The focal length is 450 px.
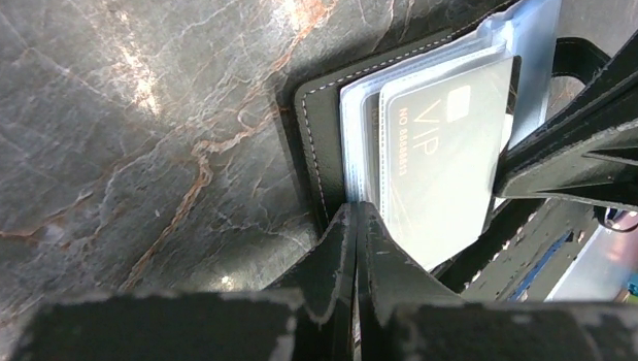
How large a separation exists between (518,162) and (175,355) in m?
0.165

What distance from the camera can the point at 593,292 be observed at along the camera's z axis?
0.504 metres

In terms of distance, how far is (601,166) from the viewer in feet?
0.560

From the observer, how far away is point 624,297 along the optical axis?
704 millimetres

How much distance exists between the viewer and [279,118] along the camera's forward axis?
0.122 meters

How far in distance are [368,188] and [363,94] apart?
3.2cm

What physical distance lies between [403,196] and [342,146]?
3.6 cm

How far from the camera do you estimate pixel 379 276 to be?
85 millimetres

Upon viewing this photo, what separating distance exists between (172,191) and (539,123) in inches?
7.25

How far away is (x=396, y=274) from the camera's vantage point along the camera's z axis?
0.280 feet

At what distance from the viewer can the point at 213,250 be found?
0.407 feet

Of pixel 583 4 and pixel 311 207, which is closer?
pixel 311 207

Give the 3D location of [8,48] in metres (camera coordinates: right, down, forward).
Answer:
(-0.053, -0.023, 0.080)

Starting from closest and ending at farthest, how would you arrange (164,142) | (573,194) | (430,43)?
(164,142)
(430,43)
(573,194)

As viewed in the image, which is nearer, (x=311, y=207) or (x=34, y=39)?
(x=34, y=39)

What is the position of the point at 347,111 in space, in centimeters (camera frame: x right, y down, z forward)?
(0.8, -1.9, 12.3)

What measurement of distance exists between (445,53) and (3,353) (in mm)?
136

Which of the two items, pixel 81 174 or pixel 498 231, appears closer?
pixel 81 174

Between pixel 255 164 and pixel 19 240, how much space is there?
2.10 inches

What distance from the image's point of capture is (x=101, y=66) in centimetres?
9.0

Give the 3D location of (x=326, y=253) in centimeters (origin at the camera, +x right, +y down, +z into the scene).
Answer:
(0.2, 1.6, 9.9)

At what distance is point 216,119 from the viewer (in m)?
0.111

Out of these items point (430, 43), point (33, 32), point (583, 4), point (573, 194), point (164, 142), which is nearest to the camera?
point (33, 32)
